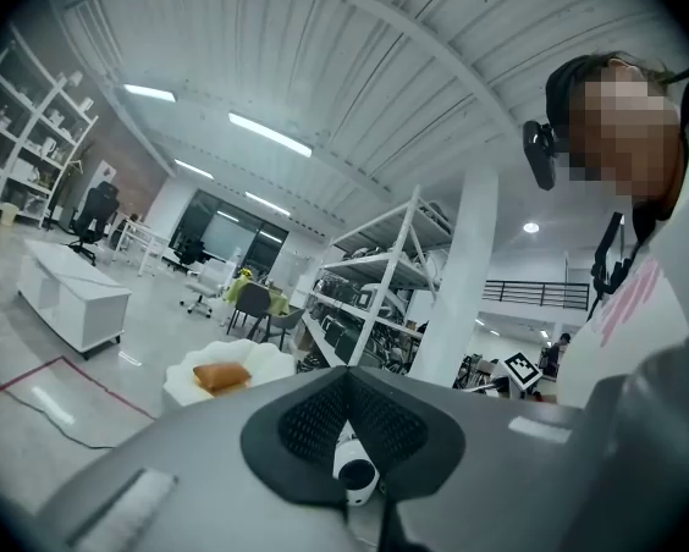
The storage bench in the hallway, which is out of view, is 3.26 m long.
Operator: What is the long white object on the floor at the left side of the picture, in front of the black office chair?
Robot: It is a low white cabinet with short dark legs.
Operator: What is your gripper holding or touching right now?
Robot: The gripper doesn't appear to be holding anything.
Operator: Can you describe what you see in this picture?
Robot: A dark gripper is in the foreground of a large indoor room with white shelving, chairs, a table with a green cloth, a low white cabinet and a scalloped white seat, while a person wearing head-mounted gear stands at the right.
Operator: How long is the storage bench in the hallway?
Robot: The storage bench in the hallway is 3.26 m long.
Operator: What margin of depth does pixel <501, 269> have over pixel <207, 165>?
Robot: The gap is 2.28 meters.
